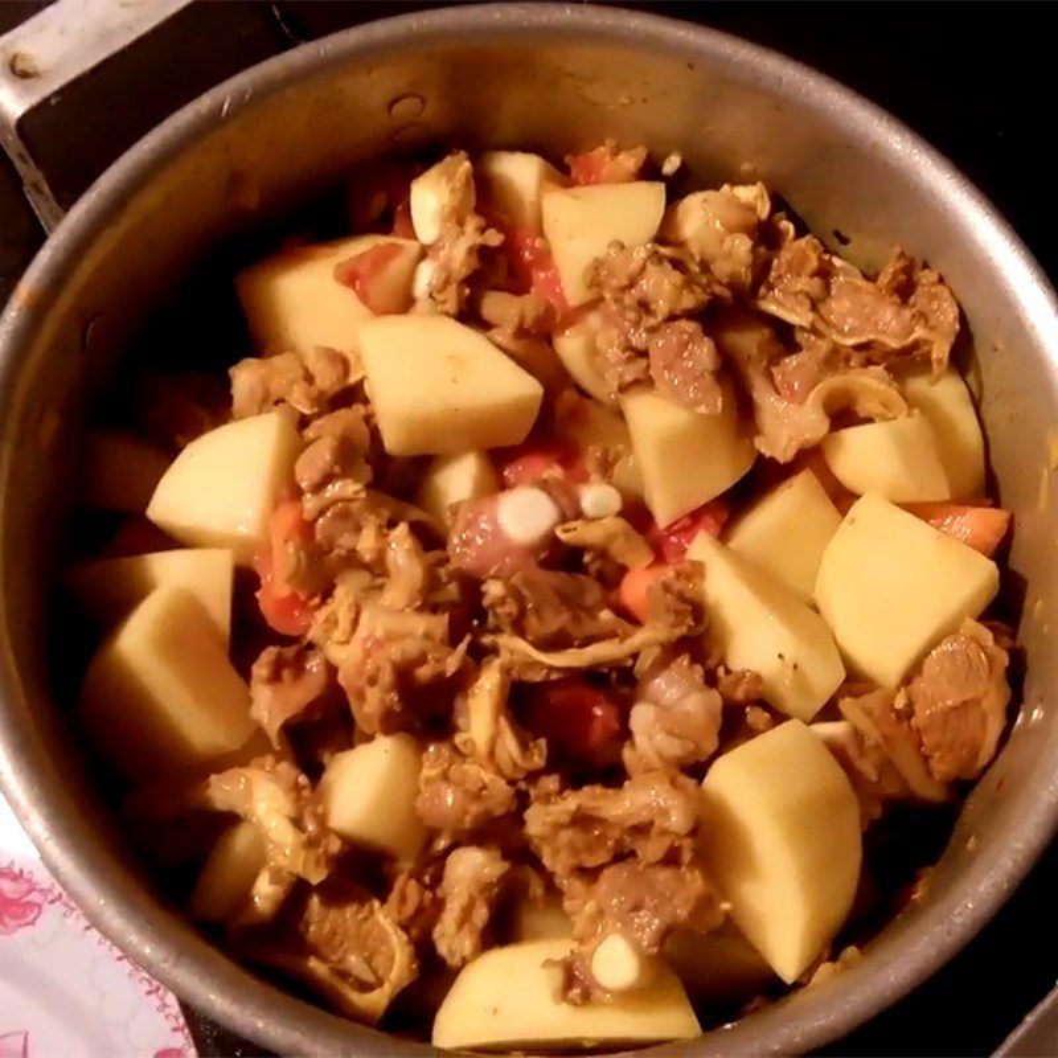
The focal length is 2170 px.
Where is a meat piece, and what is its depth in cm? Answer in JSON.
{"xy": [864, 304], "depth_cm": 54.6}
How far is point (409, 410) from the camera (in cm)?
52.3
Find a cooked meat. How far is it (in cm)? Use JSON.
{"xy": [612, 821], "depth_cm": 49.1}
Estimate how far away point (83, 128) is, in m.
0.544
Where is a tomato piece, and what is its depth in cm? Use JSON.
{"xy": [966, 523], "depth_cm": 53.8}
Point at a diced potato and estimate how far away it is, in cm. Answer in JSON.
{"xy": [784, 844], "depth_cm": 48.6}
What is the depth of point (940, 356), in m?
0.540
